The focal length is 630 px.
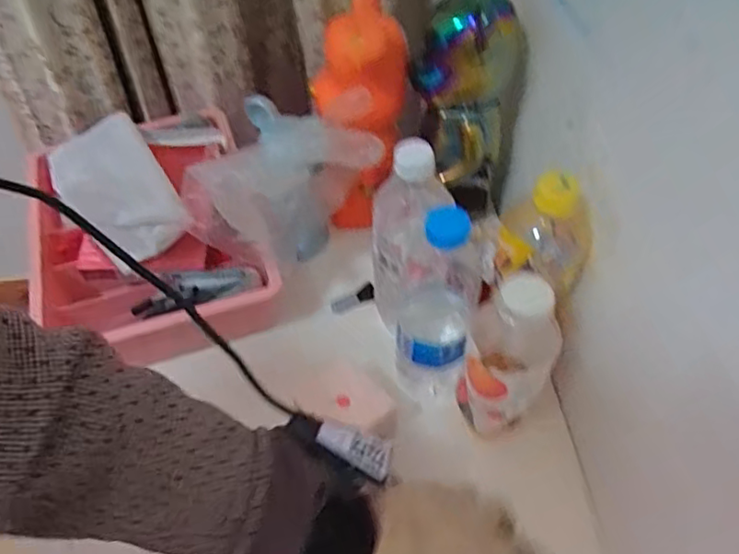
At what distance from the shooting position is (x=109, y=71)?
3.025 ft

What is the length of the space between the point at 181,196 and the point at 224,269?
0.081m

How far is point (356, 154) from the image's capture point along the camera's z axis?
55.5 centimetres

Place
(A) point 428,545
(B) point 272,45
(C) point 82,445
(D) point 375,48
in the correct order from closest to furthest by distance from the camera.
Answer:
(C) point 82,445 → (A) point 428,545 → (D) point 375,48 → (B) point 272,45

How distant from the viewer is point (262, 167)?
578mm

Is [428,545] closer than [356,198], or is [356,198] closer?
[428,545]

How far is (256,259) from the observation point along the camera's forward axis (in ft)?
2.012

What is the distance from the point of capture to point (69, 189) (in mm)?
642

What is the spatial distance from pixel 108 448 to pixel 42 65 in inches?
29.54

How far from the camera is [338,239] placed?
734mm

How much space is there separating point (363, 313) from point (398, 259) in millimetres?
120

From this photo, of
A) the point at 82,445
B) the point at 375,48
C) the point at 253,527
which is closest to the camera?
the point at 82,445

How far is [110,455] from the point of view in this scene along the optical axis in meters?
0.324

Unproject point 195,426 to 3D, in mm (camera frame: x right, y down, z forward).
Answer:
(-99, 85, 356)

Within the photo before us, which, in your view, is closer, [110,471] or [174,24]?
[110,471]

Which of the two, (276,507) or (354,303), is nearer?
(276,507)

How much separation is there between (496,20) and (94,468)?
446 millimetres

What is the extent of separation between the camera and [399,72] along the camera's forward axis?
605 mm

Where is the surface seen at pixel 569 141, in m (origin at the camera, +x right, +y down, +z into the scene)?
(0.163, -0.112, 0.532)

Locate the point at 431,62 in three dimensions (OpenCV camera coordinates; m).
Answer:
(0.058, -0.202, 0.602)

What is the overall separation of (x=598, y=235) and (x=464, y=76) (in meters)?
0.186

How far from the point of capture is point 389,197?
0.529 meters

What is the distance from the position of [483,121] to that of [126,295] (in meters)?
0.392
